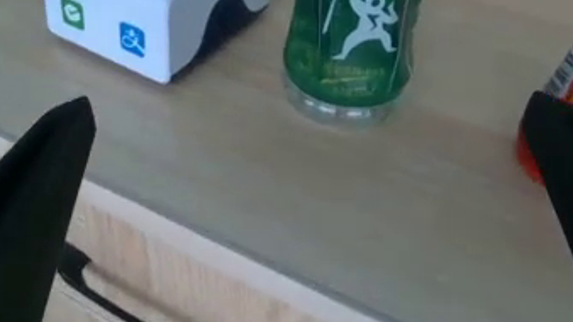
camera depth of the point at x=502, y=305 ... 26 centimetres
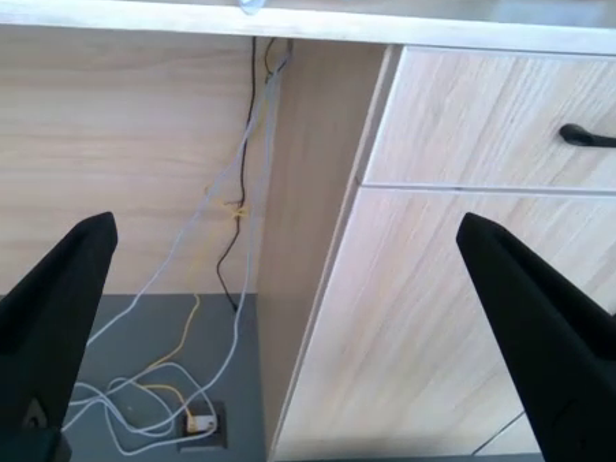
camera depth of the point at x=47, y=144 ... 81 centimetres
